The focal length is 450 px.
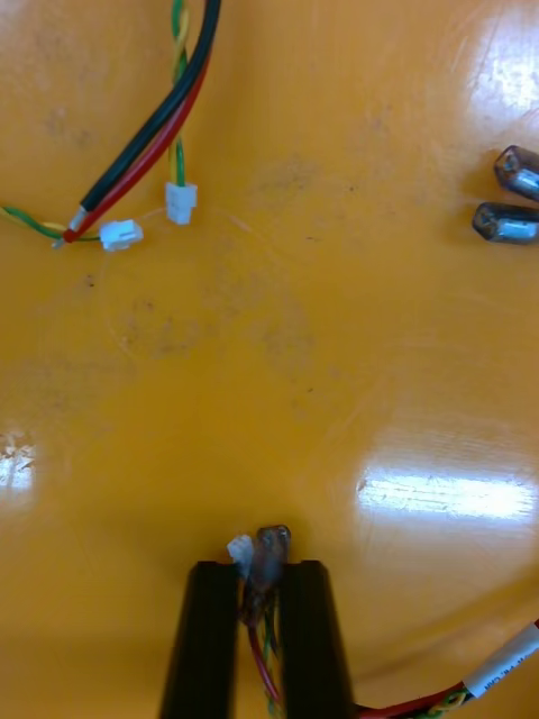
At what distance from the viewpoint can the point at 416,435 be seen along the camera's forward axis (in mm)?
93

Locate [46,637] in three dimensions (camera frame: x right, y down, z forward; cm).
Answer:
(-5.4, 7.0, 11.0)

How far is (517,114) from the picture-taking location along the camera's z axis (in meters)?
0.070

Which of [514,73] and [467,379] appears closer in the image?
[514,73]

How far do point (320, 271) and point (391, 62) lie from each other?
1.30 inches

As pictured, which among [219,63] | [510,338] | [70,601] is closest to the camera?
[219,63]

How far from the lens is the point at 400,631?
11.8cm

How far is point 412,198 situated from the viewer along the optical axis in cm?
7.4

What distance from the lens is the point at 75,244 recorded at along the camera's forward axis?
7.3 centimetres

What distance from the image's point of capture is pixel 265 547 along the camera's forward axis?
99 millimetres

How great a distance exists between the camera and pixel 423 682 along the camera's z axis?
0.128 m

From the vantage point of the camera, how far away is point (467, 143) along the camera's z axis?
71mm

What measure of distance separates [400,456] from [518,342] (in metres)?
0.033

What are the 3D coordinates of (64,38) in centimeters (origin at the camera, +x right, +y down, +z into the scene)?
(-2.8, -4.6, 6.2)

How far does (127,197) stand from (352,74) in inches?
1.55

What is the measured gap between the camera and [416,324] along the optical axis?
8.3 cm

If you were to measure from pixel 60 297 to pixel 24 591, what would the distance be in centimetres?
7.4

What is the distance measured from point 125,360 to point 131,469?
0.081 ft

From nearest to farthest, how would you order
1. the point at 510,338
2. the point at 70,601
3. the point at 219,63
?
the point at 219,63 → the point at 510,338 → the point at 70,601

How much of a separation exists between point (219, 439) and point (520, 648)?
10.6cm

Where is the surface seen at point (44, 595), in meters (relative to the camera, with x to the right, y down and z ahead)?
(-0.051, 0.056, 0.104)

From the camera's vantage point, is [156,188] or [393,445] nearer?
[156,188]

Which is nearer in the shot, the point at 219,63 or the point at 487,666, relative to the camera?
the point at 219,63
